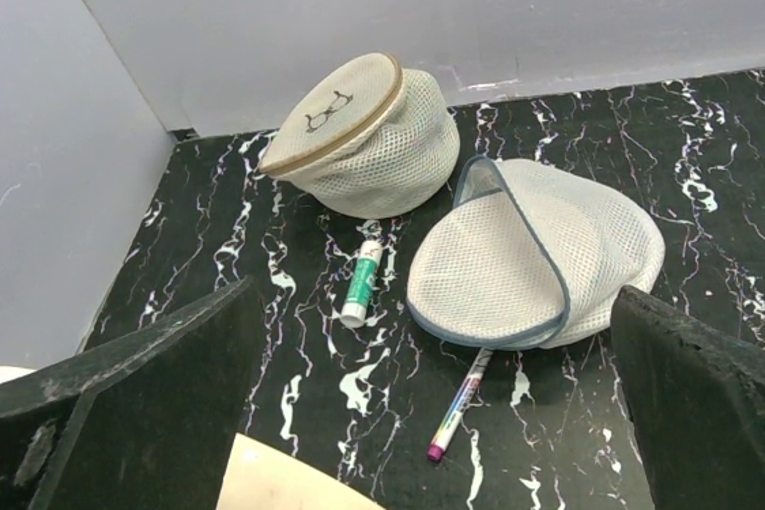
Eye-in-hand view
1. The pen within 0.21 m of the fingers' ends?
No.
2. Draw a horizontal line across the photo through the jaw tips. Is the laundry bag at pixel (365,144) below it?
No.
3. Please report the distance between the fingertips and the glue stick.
0.347 m.
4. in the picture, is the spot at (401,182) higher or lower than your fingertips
Higher.
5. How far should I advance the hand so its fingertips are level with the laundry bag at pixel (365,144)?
0.302 m.
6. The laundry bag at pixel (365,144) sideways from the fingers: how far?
0.066 m left.
